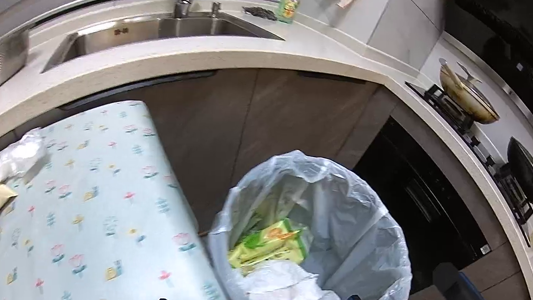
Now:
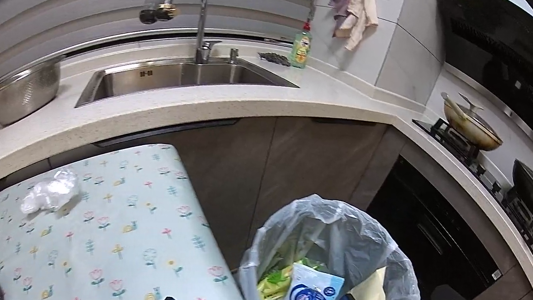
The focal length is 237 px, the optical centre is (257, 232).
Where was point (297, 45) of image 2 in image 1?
[285, 0]
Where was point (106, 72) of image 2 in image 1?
[78, 34]
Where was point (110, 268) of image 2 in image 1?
[70, 242]
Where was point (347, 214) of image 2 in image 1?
[333, 173]
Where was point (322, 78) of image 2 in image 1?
[310, 33]
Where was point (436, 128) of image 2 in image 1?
[429, 93]
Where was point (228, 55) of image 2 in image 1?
[209, 9]
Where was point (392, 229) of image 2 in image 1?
[382, 192]
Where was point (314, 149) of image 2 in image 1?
[299, 104]
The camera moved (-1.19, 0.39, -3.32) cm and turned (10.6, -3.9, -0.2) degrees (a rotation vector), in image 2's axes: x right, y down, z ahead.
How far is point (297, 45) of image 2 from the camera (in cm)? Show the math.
Same point in image 1: (285, 0)
Lens distortion: too large to triangulate
Depth by eye ≈ 74.7 cm
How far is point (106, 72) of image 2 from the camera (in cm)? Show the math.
Same point in image 1: (78, 34)
Lens distortion: too large to triangulate
Depth by eye ≈ 54.7 cm
